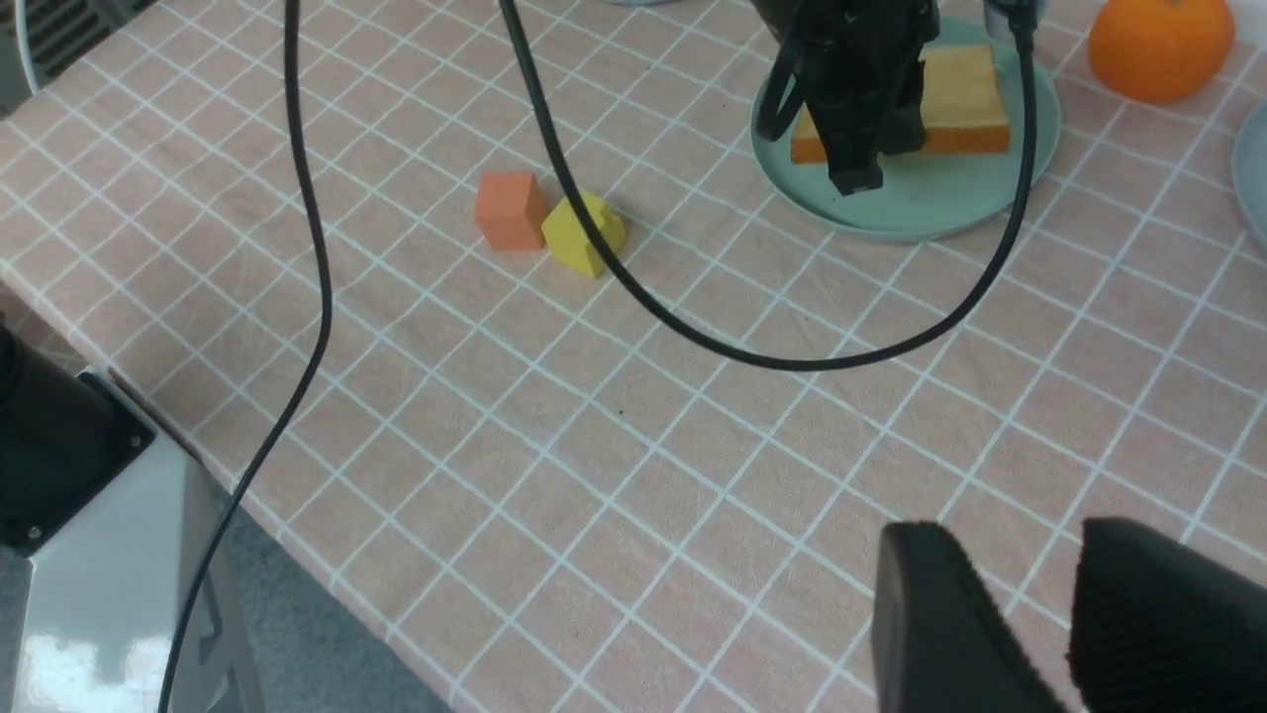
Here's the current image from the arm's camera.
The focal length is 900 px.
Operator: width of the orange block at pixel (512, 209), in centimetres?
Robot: 4.7 centimetres
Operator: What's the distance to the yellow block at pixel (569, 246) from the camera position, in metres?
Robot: 0.548 metres
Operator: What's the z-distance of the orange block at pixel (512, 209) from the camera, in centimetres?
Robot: 55.8 centimetres
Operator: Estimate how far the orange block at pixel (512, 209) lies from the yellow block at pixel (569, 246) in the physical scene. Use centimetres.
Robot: 4.5 centimetres
